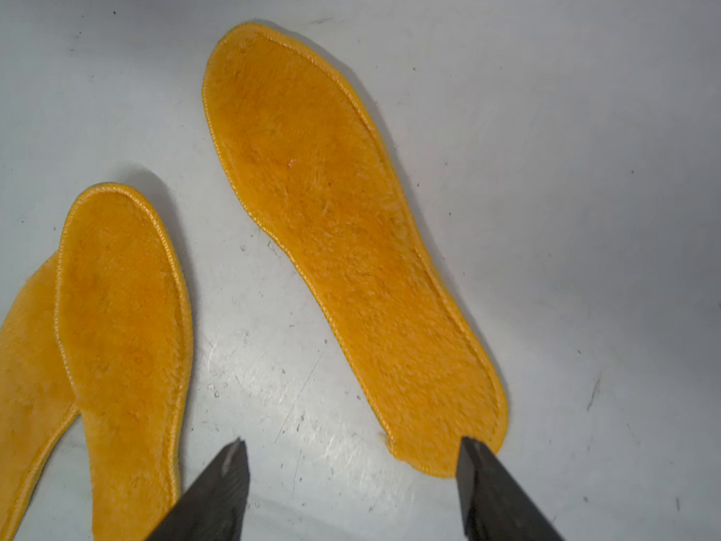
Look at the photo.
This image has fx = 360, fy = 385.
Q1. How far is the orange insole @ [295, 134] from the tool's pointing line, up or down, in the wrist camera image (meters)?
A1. 0.059 meters up

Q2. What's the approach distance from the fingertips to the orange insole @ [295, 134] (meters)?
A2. 0.128 meters

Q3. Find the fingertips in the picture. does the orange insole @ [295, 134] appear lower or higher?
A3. higher

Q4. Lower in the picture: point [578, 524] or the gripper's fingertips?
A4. point [578, 524]

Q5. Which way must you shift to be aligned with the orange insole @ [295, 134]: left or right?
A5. left

